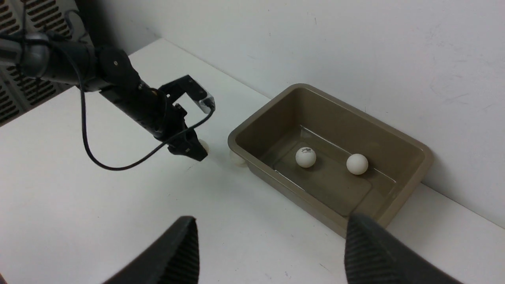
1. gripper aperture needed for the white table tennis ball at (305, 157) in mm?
about 41 millimeters
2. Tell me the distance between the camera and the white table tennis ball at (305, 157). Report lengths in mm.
about 695 millimeters
